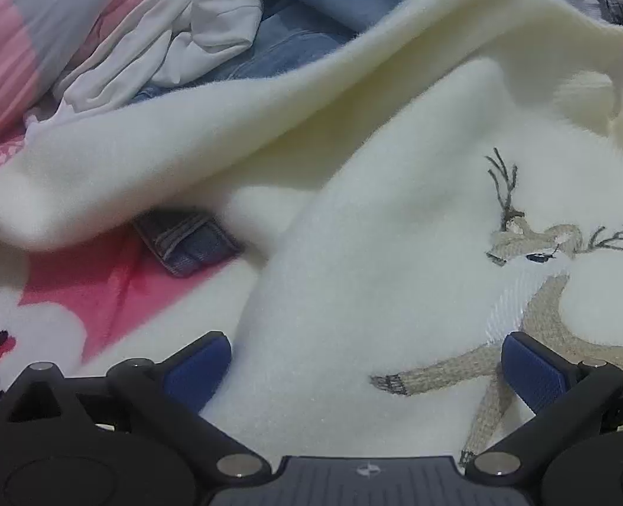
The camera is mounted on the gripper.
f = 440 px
1. How far is the point at [54, 358] from me, looking through this camera? A rough figure will do. Say it as you would aloud.
nineteen centimetres
2. Say whether the point at [216, 272] sits closer to the lens than the point at [148, 405] does.
no
3. Need to know how much deeper the point at [138, 289] is than the point at [365, 276]. A rough figure will do. Say it as you would aloud.
six centimetres
4. I want to know how far the point at [49, 245] is from the camera. A rough figure will do. Say it as you would aloud.
twenty-two centimetres
5. what depth is the point at [443, 223] at
A rough figure will do. Say it as you would aloud.
nineteen centimetres
